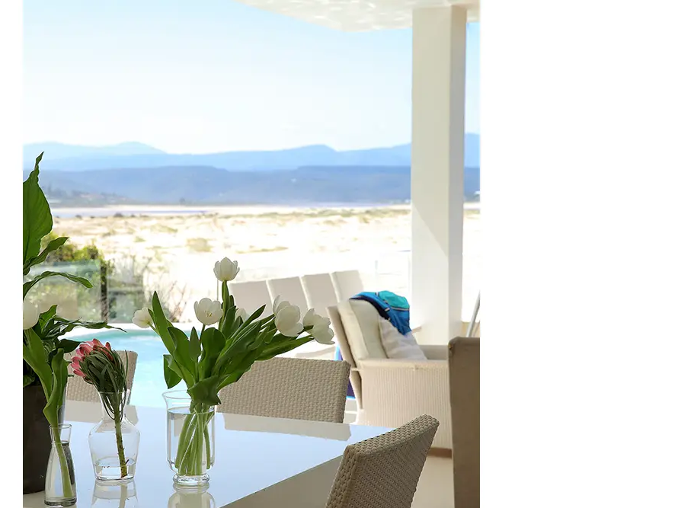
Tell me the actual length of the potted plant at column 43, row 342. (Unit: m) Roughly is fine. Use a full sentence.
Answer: At full length, the potted plant at column 43, row 342 measures close to 0.69 metres.
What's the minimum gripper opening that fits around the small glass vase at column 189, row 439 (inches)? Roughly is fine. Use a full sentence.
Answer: The estimated width of the small glass vase at column 189, row 439 is 4 inches.
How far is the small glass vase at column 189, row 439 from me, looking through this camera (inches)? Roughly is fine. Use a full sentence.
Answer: The small glass vase at column 189, row 439 lies at roughly 116 inches from the camera.
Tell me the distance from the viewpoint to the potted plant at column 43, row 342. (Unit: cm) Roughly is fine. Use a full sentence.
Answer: Seen from the camera, the potted plant at column 43, row 342 lies at a depth of 292 centimetres.
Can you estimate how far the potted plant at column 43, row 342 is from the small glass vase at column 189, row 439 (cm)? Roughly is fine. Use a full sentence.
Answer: The straight-line distance between the small glass vase at column 189, row 439 and the potted plant at column 43, row 342 is 37 centimetres.
